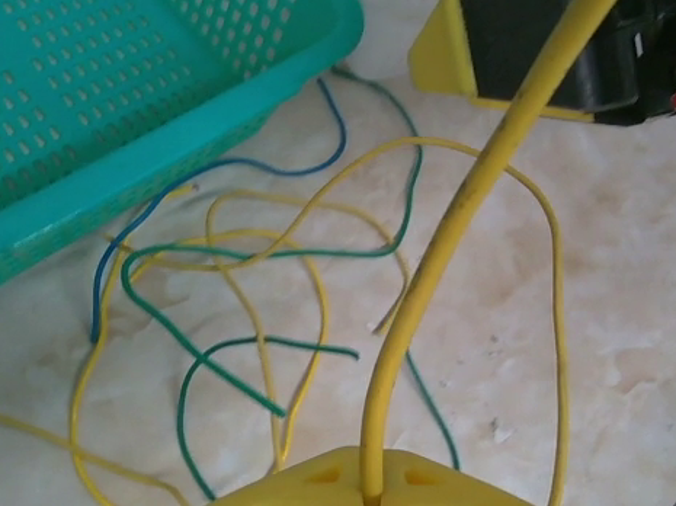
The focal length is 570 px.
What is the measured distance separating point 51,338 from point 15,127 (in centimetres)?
12.5

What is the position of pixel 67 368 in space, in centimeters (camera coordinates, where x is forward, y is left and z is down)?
(29.1, 13.5, 5.8)

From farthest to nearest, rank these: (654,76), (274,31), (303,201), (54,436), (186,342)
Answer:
(303,201) > (274,31) > (186,342) > (54,436) > (654,76)

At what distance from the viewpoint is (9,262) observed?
26.5cm

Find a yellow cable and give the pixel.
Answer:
(447, 229)

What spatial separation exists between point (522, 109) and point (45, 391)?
287mm

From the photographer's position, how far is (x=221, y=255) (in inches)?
13.11

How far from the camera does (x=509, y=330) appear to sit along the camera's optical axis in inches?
13.97

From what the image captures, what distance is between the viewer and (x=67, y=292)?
1.003 ft

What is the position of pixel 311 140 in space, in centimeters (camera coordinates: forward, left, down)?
(37.9, 1.7, -7.4)

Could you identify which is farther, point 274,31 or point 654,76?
point 274,31

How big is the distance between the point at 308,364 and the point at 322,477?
240 millimetres

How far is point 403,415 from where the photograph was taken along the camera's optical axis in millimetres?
318

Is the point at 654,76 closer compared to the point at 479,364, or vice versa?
the point at 654,76

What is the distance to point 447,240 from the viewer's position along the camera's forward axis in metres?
0.072

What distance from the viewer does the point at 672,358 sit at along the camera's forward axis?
0.373 metres

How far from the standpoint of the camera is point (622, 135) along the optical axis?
0.449 meters

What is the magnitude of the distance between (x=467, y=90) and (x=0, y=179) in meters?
0.263
